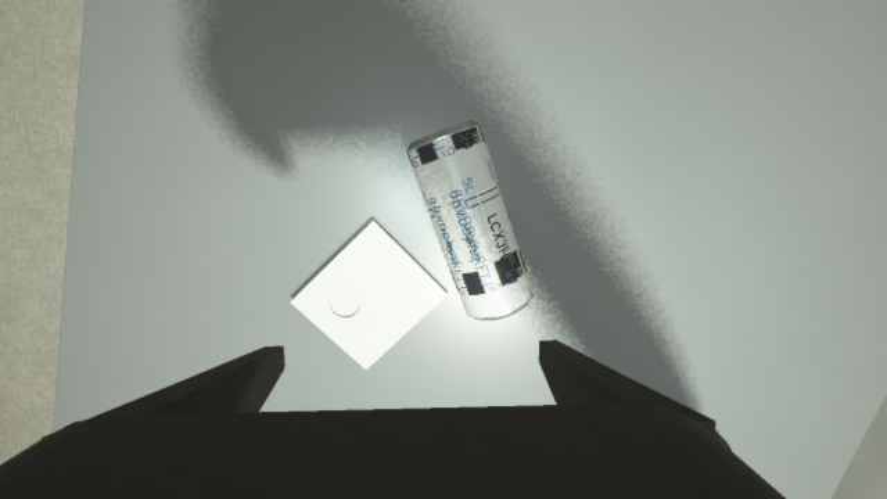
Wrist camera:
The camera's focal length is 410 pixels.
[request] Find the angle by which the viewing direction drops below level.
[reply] 77°.
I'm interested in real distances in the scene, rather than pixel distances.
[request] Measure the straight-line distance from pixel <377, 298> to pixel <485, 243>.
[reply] 4 in.
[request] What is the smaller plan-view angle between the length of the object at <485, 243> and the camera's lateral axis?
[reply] 70°.
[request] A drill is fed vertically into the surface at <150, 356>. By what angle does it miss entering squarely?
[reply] 0°.
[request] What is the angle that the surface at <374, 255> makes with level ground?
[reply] 0°.
